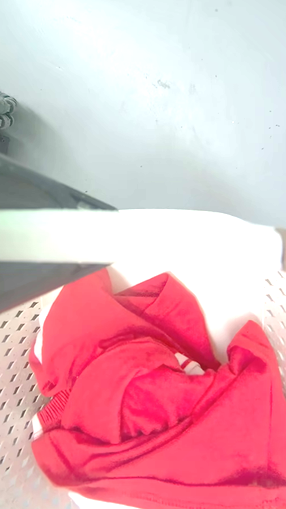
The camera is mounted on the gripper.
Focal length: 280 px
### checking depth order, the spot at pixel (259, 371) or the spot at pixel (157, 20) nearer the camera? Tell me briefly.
Should be the spot at pixel (259, 371).

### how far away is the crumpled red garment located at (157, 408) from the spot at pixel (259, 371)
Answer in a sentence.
That's roughly 0.095 m.

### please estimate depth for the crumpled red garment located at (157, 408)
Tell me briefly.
0.250 m from the camera.

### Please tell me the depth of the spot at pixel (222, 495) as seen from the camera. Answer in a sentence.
That's 0.231 m.

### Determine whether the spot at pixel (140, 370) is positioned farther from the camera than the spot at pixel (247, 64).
no

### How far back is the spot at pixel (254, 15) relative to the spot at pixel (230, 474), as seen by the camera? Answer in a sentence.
It's 0.124 m deeper.

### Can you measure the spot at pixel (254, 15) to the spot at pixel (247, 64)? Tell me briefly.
Close to 0.066 m.

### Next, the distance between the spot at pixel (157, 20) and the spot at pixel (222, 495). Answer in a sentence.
It's about 0.547 m.

